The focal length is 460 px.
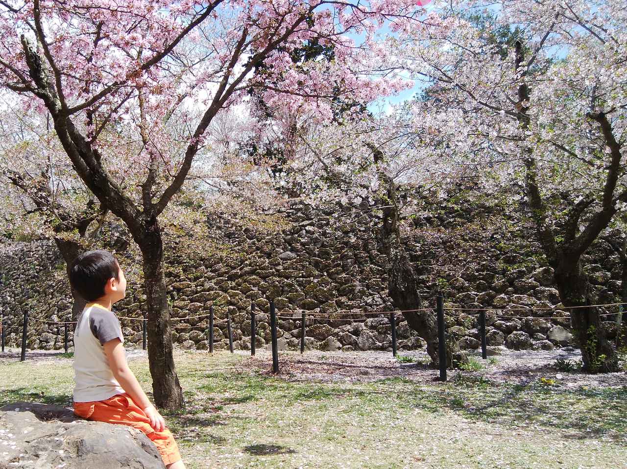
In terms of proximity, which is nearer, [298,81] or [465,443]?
[465,443]

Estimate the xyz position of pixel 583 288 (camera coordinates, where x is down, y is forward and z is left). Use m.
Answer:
(0.89, 7.47, -4.40)

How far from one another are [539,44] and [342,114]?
4.15 metres

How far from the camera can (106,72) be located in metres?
5.68

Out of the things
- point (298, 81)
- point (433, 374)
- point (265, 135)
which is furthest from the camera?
point (265, 135)

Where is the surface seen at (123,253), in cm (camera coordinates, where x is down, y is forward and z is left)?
(50, 1197, 498)

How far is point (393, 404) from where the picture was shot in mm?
5664

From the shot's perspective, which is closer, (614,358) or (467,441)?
(467,441)

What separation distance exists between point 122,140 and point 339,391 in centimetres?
619

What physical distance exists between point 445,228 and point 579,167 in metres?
5.08

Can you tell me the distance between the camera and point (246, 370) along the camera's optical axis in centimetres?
850

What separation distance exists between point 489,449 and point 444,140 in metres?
5.96

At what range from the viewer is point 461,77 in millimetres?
8062

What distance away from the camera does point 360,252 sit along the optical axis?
1266 centimetres

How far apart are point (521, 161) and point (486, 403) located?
14.0ft

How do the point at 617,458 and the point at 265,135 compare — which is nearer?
the point at 617,458

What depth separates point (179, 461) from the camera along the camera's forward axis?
80.9 inches

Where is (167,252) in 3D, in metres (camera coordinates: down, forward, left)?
(0.54, 13.66, 4.37)

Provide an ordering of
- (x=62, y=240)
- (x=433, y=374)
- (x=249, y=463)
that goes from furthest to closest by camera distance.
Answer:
(x=62, y=240) → (x=433, y=374) → (x=249, y=463)

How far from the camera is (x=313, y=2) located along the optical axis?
5398 millimetres

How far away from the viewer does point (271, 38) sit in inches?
221

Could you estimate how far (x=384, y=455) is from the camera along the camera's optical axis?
3.75 meters

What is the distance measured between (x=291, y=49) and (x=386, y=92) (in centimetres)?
152
